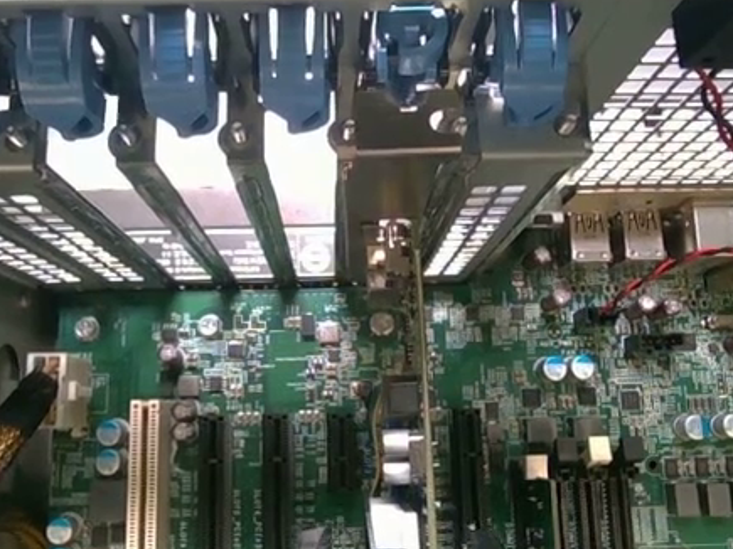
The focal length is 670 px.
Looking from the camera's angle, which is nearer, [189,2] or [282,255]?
[189,2]

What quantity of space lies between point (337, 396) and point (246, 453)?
3.5 cm

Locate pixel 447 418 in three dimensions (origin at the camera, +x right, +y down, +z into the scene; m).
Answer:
(0.027, 0.048, 0.220)

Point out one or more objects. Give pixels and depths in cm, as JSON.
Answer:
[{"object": "single green-boarded gpu", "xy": [401, 440], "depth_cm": 15.3}]

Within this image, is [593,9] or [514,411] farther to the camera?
[514,411]

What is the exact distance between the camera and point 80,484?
20.8 centimetres

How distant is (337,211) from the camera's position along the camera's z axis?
155 mm

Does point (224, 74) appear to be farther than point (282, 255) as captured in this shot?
No

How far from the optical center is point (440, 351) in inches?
8.88

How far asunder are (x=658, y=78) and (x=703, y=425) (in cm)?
13.0

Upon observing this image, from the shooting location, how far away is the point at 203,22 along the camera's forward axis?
10.9 cm

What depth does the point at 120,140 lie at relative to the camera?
0.399 ft

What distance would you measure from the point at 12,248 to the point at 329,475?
116mm

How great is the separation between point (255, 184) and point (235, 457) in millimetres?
113

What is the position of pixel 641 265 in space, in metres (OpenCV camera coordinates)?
(0.094, -0.003, 0.231)

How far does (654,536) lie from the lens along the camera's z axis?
0.214 m

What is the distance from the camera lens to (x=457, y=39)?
0.121 metres

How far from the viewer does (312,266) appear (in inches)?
8.84
